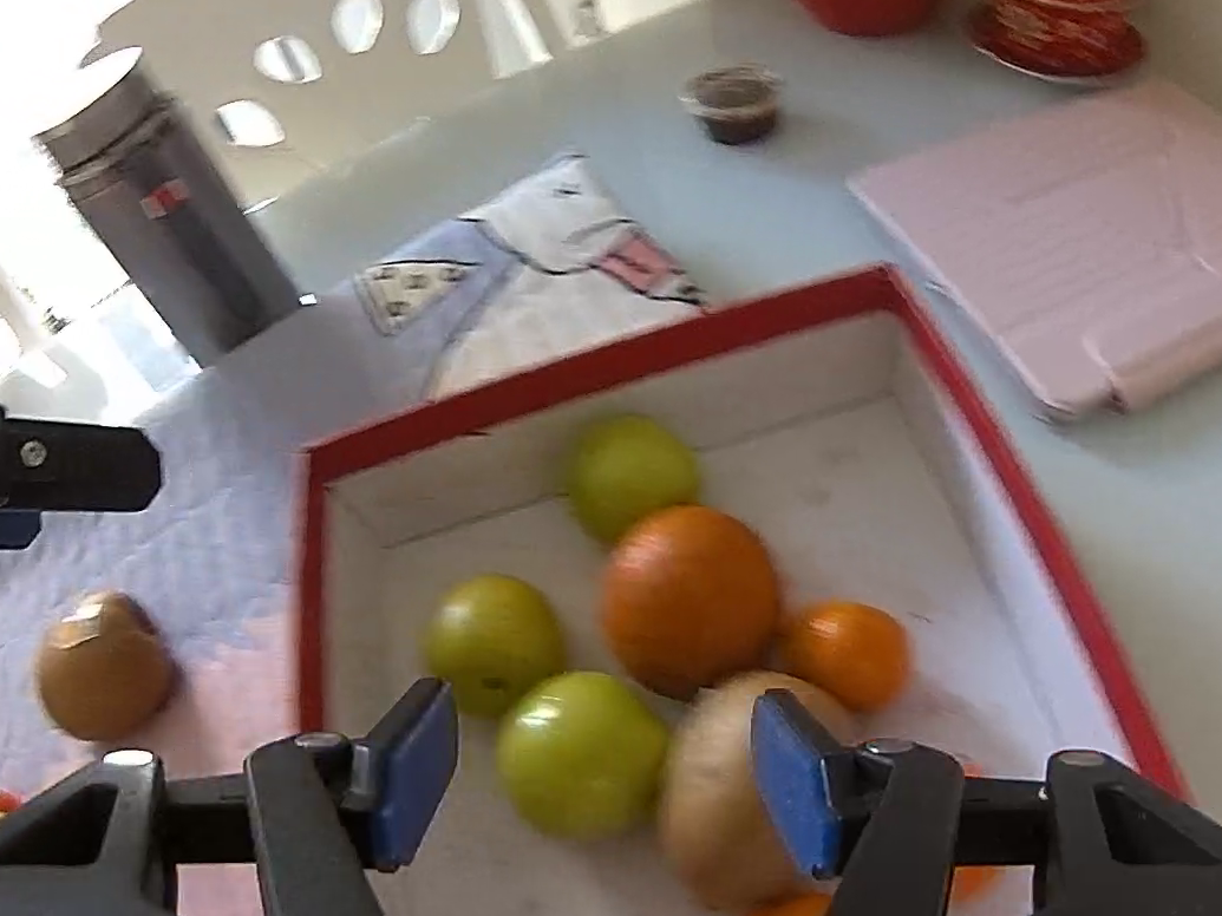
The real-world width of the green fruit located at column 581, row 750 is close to 5 centimeters.
